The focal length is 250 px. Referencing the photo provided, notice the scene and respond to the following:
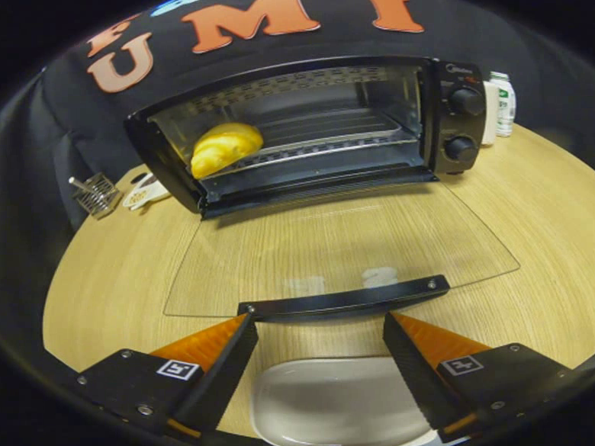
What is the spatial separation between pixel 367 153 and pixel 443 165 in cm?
9.7

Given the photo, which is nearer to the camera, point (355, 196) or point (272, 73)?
point (272, 73)

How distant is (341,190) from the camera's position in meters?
0.29

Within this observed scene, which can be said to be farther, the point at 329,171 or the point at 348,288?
the point at 329,171

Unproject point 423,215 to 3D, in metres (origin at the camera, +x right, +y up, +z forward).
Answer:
(0.148, 0.012, 0.268)

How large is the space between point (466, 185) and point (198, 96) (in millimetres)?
359

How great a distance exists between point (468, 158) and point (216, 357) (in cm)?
32.6

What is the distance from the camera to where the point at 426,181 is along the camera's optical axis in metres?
0.28

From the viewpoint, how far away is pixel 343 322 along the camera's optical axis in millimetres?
195

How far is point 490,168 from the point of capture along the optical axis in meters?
0.32

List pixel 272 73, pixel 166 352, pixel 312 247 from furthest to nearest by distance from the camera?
pixel 312 247, pixel 272 73, pixel 166 352

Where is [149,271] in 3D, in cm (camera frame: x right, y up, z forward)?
(-20.8, -7.3, 29.8)

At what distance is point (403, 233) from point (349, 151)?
12.6 cm

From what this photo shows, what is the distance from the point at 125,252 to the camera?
0.34 metres

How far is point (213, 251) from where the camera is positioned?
0.973ft

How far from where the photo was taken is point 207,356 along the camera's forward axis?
0.317ft

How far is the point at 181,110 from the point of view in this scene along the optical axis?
0.751 feet

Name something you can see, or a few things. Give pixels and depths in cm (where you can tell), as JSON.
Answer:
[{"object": "toaster oven door", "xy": [342, 243], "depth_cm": 26.3}, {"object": "wooden table", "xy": [556, 239]}, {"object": "small wire holder", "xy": [95, 194]}, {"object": "golden bread roll", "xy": [225, 147], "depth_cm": 25.1}, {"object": "wire rack", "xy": [327, 136]}]
